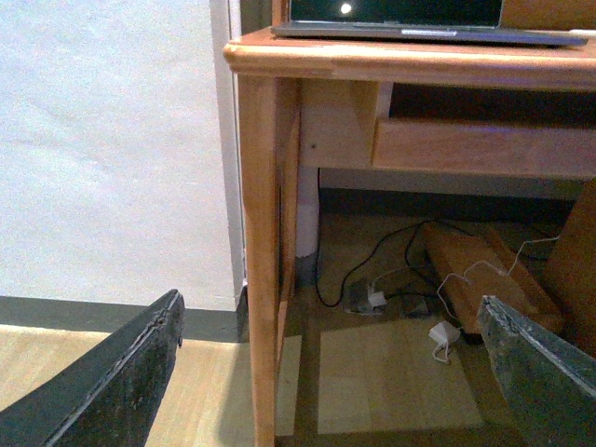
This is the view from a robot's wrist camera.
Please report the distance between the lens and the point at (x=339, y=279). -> 123 cm
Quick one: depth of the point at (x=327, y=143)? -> 77 cm
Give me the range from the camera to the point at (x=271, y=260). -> 46 cm
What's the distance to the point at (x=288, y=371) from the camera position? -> 94 cm
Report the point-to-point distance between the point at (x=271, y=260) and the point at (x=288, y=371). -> 58 cm
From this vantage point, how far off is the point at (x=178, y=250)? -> 81 cm
